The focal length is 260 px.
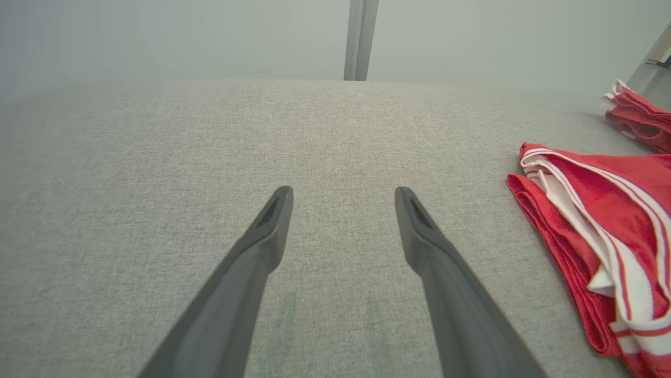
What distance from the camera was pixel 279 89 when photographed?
0.319m

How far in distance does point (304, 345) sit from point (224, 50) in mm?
662

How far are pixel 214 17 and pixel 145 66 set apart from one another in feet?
0.674

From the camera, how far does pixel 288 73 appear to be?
673 millimetres

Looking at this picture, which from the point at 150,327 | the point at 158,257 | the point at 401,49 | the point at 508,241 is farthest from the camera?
the point at 401,49

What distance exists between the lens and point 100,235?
153 millimetres

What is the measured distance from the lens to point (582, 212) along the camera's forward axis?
0.176 metres

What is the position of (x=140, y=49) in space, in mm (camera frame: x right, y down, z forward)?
(-435, -299, 554)

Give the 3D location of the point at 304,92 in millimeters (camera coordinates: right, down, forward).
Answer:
(-39, -111, 318)

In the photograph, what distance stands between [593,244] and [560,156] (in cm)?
8.8

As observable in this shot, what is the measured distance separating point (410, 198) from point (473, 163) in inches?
6.73

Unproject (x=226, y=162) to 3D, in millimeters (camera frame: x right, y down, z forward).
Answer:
(-89, -16, 209)

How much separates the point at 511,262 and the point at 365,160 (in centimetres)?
12.9

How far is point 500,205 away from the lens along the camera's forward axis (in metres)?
0.202

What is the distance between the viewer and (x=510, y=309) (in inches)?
5.78

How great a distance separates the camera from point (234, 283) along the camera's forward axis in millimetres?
68

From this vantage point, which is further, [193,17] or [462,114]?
[193,17]

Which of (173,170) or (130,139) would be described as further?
(130,139)

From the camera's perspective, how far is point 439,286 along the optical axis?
0.238ft

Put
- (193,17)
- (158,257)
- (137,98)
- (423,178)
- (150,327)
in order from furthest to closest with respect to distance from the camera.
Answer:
(193,17) > (137,98) > (423,178) > (158,257) > (150,327)

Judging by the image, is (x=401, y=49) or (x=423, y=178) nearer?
(x=423, y=178)

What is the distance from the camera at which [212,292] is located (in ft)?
0.212

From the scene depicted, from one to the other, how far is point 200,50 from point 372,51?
42.3 centimetres
